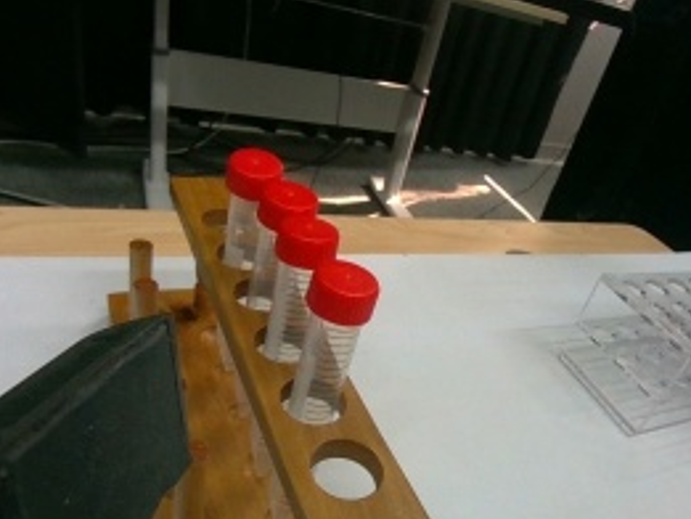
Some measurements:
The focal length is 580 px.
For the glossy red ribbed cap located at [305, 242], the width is 2.0 cm.
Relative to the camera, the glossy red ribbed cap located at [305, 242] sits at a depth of 18.7 cm.
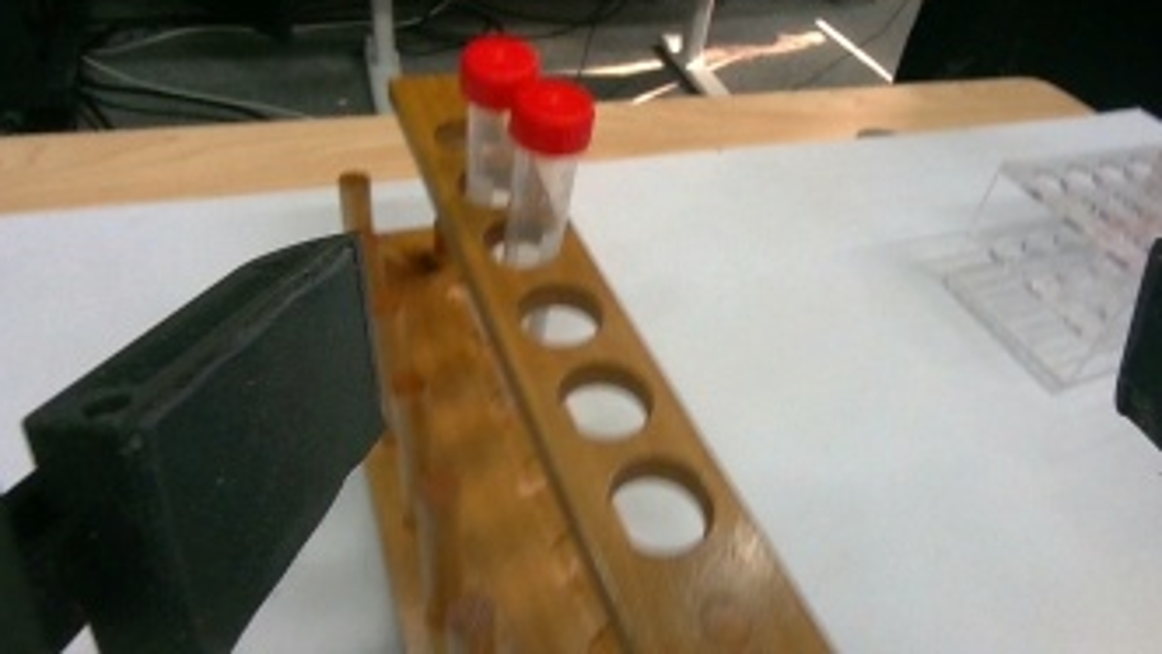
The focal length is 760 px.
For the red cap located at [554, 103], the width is 2.0 cm.
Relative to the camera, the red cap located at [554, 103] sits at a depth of 19.1 cm.
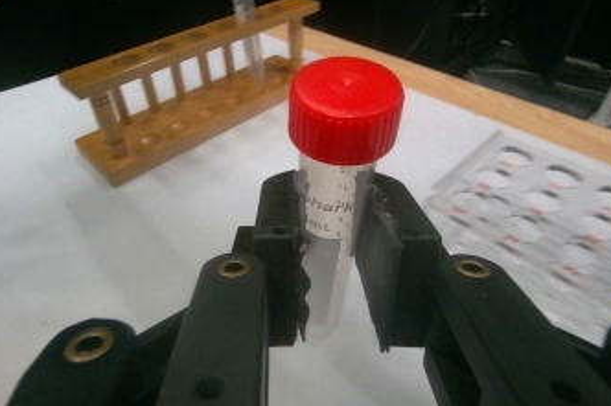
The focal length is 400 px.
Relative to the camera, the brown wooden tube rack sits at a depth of 34.1 cm.
